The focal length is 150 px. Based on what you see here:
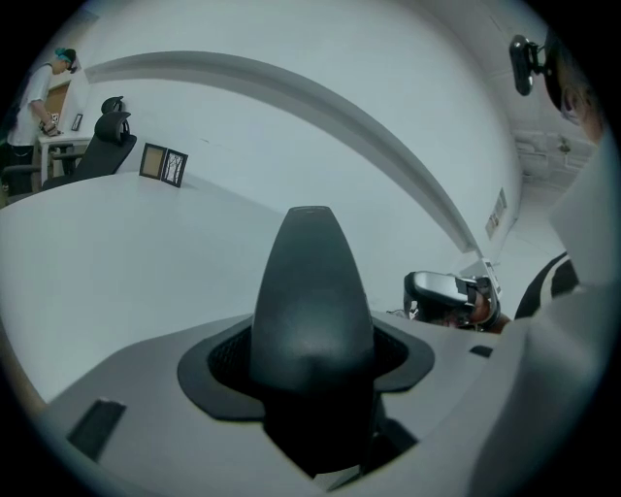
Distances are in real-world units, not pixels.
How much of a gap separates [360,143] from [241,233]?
0.780 meters

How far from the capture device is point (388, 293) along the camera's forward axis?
4.072 ft

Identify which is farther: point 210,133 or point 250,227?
point 210,133

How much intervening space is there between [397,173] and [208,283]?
1061 millimetres

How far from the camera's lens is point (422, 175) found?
737mm

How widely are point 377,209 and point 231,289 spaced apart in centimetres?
91.5

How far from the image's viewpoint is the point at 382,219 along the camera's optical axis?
2.991 ft

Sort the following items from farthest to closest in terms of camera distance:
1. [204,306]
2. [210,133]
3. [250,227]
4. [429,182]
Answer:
[429,182] → [210,133] → [250,227] → [204,306]

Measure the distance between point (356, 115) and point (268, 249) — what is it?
77.3 cm

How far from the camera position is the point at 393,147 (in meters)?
0.666

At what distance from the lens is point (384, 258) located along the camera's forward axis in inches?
41.46

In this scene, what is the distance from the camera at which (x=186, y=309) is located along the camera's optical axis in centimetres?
17.5

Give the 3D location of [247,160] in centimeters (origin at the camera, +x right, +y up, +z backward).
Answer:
(-33.5, 46.5, -68.9)

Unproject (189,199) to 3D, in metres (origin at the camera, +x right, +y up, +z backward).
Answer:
(-0.455, 0.179, -0.448)

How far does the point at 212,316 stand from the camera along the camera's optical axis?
0.624 ft

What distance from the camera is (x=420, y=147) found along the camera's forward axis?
59.3cm

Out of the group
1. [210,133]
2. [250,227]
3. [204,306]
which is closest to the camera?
[204,306]

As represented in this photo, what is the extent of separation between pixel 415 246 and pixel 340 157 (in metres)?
0.899

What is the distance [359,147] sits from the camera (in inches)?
27.83

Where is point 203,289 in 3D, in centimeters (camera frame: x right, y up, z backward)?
(-18.9, -7.6, -22.0)

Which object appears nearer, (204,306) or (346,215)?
(204,306)

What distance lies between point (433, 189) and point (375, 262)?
26.80 inches
